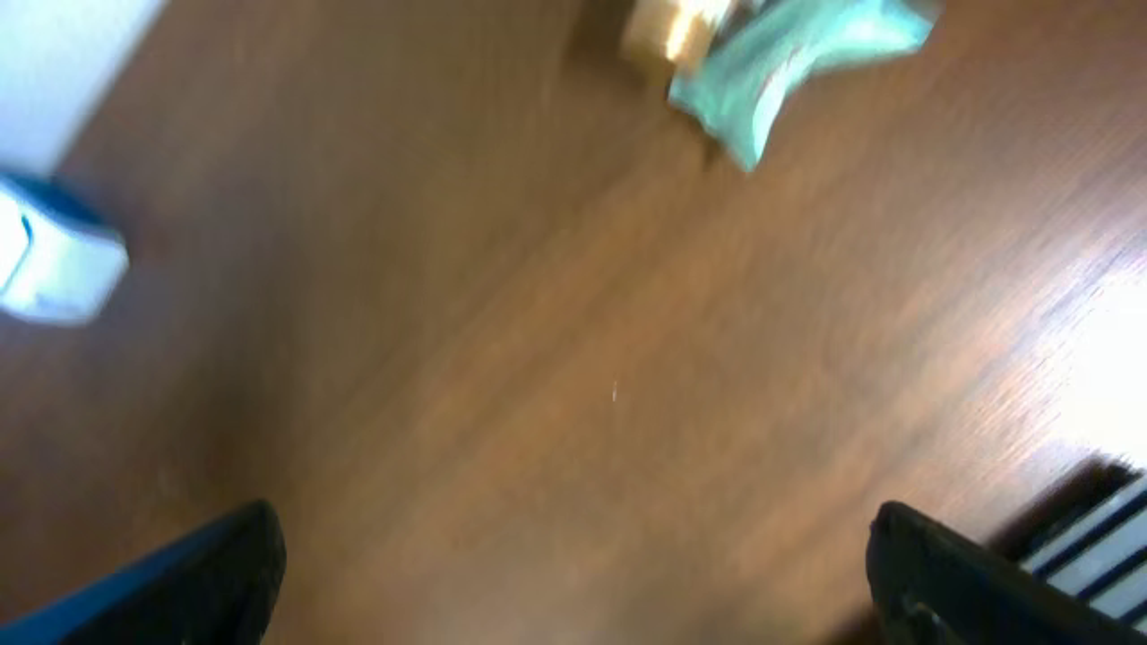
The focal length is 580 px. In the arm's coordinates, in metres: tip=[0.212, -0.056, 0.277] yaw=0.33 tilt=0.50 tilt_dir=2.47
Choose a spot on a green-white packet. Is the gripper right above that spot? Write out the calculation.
Green-white packet: pixel (807, 36)
Spot straight below the gripper: (696, 370)
Gap right in the image ≈ 0.064 m
Gap up in the image ≈ 0.201 m
Image right, in the arm's axes = (cos(yaw), sin(yaw)) = (cos(0.33), sin(0.33)) = (0.946, 0.324)
Image up, in the arm's axes = (-sin(yaw), cos(yaw)) = (-0.324, 0.946)
Move = gap right × image right + gap up × image up = 0.064 × (0.946, 0.324) + 0.201 × (-0.324, 0.946) = (-0.005, 0.211) m
New position = tip + move = (0.212, -0.056) + (-0.005, 0.211) = (0.207, 0.155) m
Distance to move = √((-0.005)² + 0.211²) = 0.211 m
Lined up (within 0.02 m)? 0.211 ≥ 0.02, so no
